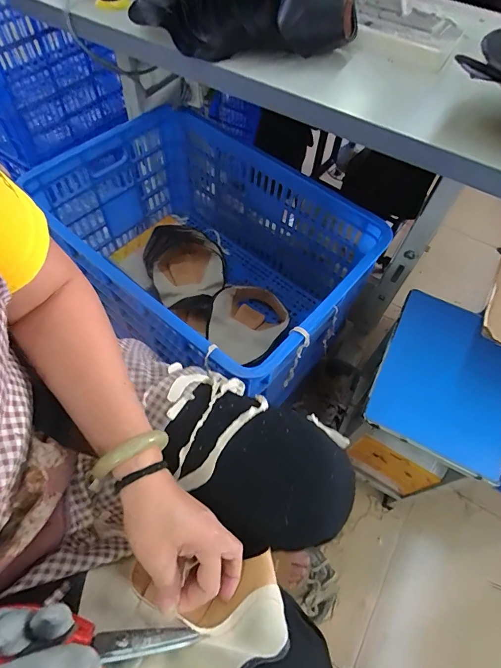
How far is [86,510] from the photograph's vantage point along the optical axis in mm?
365

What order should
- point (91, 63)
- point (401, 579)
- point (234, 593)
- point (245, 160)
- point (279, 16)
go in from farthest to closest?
point (91, 63), point (401, 579), point (245, 160), point (279, 16), point (234, 593)

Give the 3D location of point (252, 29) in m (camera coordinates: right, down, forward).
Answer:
(0.003, -0.459, 0.564)

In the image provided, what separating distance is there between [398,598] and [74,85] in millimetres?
1549

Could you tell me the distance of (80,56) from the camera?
982 mm

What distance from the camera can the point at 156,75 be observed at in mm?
961

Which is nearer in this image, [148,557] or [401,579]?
[148,557]

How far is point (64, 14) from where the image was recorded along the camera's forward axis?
0.71m

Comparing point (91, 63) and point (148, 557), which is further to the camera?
point (91, 63)

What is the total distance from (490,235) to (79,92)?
1.42 metres

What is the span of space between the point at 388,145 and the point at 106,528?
610 millimetres

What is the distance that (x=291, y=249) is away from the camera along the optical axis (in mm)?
892

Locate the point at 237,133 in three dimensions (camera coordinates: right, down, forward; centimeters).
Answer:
(-2.8, -42.2, 78.8)

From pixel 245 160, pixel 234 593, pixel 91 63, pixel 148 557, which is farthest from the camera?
pixel 91 63

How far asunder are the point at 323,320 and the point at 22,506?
0.52 metres

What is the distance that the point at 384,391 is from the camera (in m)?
0.94

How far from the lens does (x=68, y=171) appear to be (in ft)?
2.44

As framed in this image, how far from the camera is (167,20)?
602 millimetres

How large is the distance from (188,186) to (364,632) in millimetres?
1150

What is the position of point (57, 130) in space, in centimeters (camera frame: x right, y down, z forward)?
(-53.6, -56.6, 104.0)

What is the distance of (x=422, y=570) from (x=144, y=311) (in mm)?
911

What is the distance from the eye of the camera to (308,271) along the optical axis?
910mm

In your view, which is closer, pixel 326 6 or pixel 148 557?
pixel 148 557
